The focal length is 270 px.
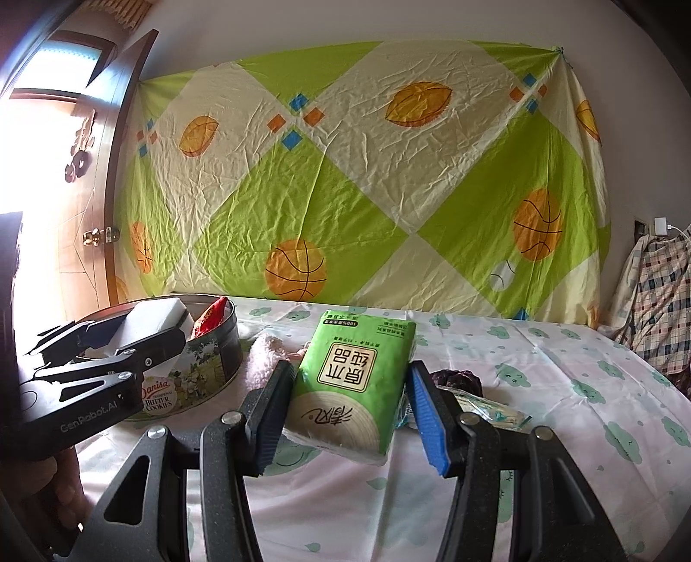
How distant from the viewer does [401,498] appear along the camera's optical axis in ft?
0.45

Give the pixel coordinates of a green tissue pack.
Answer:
(354, 381)

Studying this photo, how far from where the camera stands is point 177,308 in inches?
6.18

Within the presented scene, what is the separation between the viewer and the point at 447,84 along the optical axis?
1.335ft

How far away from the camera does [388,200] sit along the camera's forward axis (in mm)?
498

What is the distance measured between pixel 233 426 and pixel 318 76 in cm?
66.3

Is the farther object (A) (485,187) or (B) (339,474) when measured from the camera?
(A) (485,187)

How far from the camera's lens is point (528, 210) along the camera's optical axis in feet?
1.48

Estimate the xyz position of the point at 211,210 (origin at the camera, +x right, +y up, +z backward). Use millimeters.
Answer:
(-340, 215, -570)

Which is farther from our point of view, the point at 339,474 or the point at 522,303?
the point at 522,303

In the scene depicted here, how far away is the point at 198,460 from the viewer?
0.06m

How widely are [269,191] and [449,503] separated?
59.9 cm

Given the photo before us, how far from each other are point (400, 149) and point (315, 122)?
19.3 cm

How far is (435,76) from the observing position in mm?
406

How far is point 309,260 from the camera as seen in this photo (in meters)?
0.56

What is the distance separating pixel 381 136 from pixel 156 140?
687 millimetres

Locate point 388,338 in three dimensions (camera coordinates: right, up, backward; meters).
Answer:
(0.018, -0.018, -0.118)
